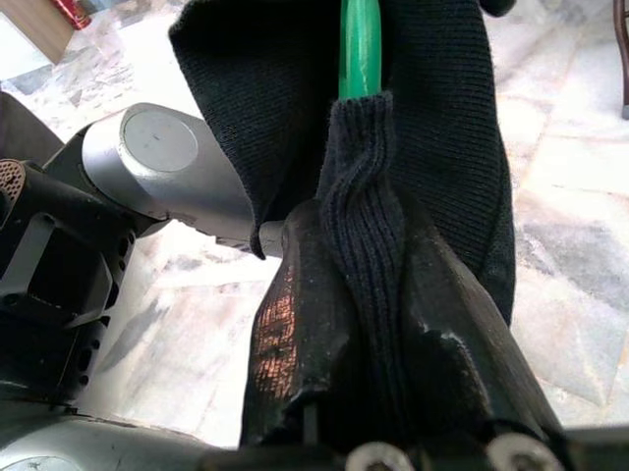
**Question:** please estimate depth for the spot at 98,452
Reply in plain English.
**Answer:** The distance between the lens and the spot at 98,452 is 20.5 centimetres.

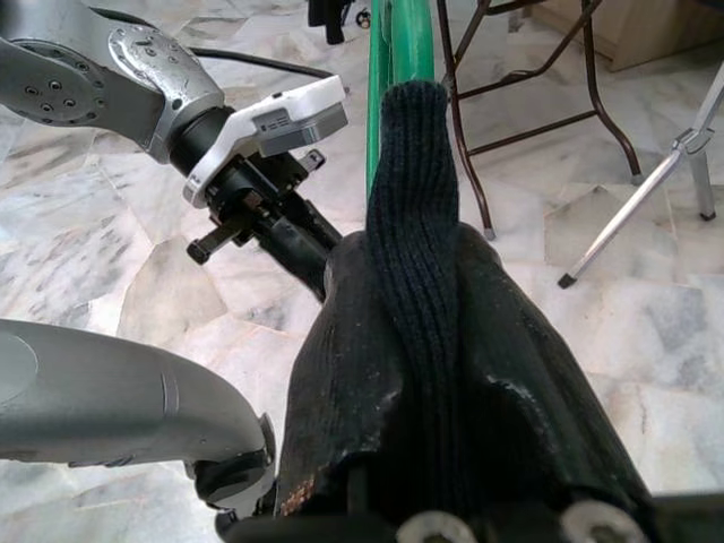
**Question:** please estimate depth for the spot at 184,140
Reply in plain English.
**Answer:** The distance between the lens and the spot at 184,140 is 25.8 centimetres.

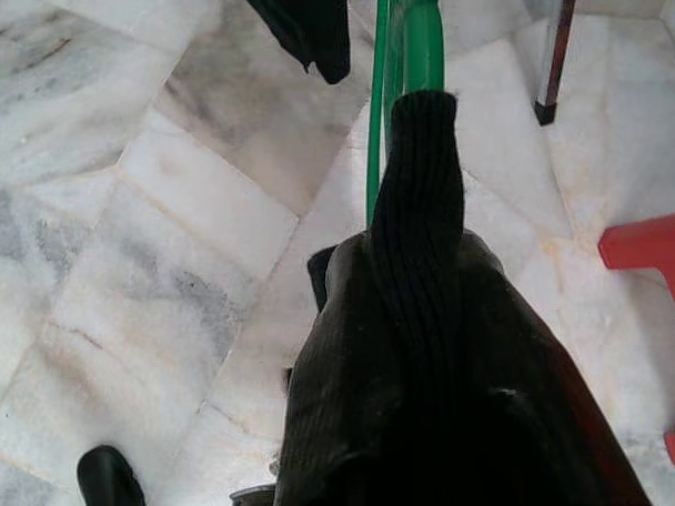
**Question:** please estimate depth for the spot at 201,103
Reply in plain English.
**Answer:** The distance between the lens and the spot at 201,103 is 70.9 centimetres.

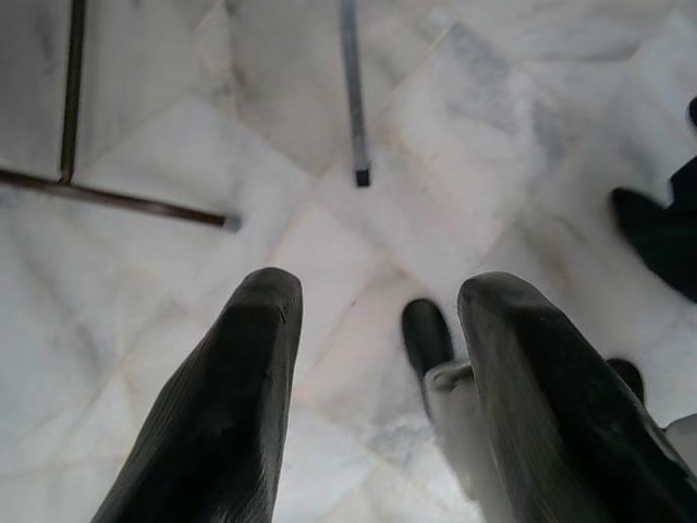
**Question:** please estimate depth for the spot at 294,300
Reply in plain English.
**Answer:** The distance between the lens and the spot at 294,300 is 8.8 centimetres.

